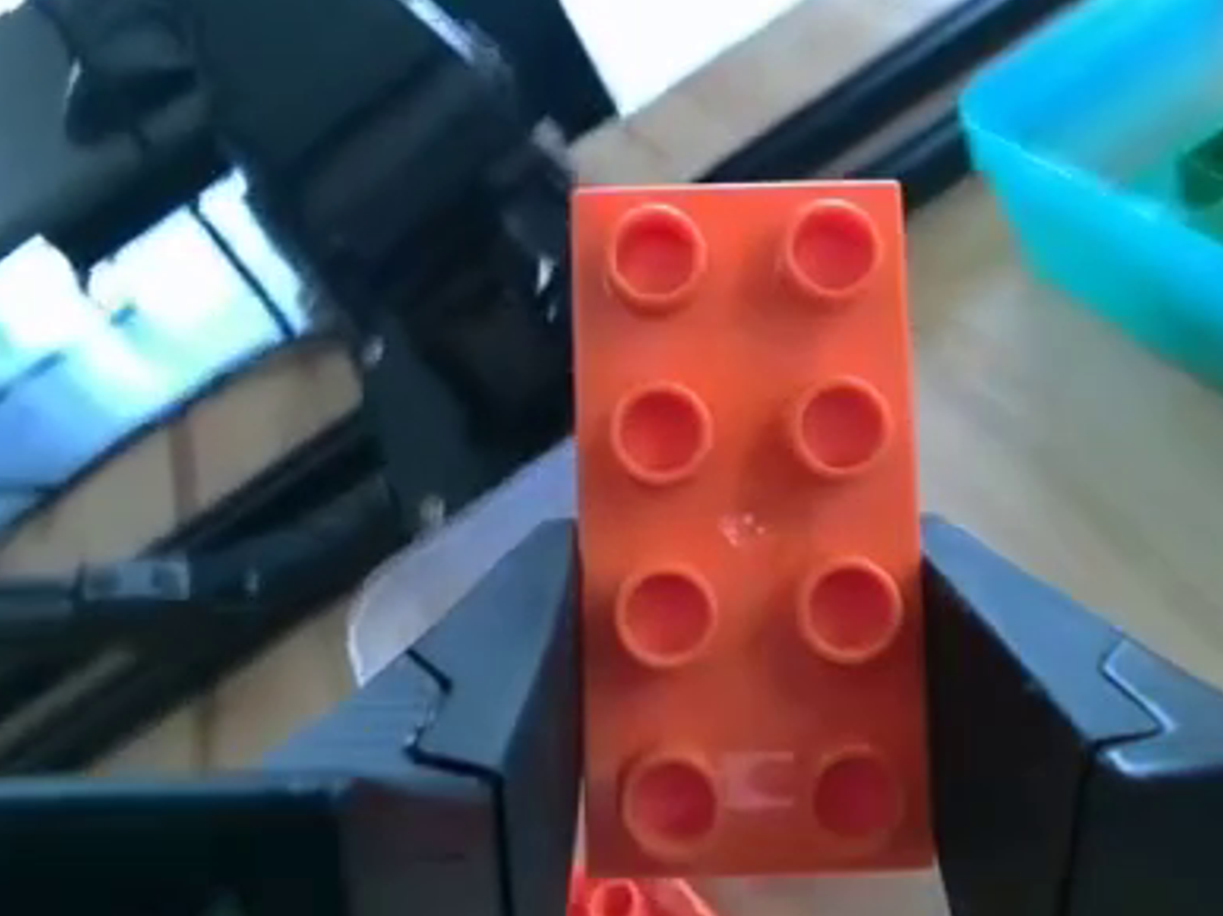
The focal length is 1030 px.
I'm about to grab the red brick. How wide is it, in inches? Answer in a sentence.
The real width of the red brick is roughly 1.2 inches.
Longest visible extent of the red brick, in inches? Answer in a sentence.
The actual length of the red brick is close to 2.4 inches.
